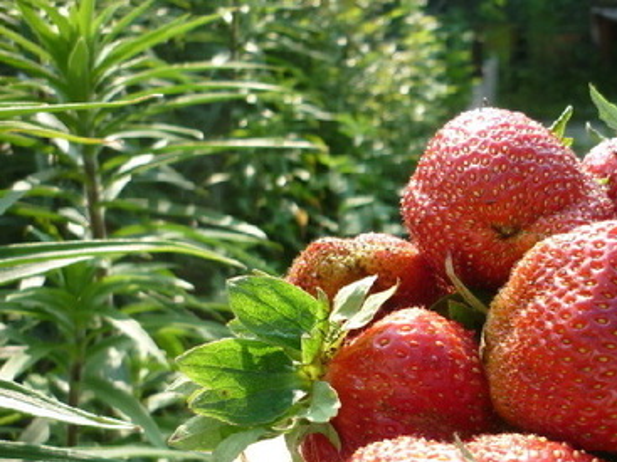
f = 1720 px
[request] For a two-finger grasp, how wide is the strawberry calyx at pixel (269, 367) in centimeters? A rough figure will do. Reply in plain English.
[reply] The physical width of the strawberry calyx at pixel (269, 367) comes out to 3cm.
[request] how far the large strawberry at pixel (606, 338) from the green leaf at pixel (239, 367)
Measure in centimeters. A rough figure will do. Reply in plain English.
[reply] distance from the large strawberry at pixel (606, 338) to the green leaf at pixel (239, 367) is roughly 7cm
